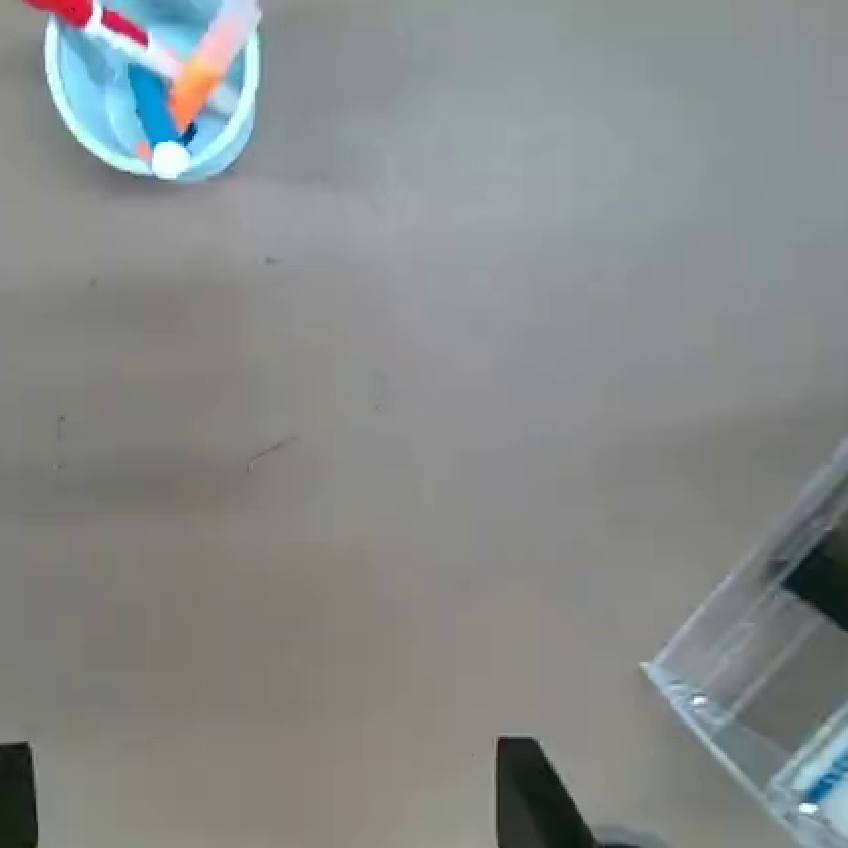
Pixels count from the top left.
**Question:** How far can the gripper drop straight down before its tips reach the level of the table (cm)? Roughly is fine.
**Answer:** 33

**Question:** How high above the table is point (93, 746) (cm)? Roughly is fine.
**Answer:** 0

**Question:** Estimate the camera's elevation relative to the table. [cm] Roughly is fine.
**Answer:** 46

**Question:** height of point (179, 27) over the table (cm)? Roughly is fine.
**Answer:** 3

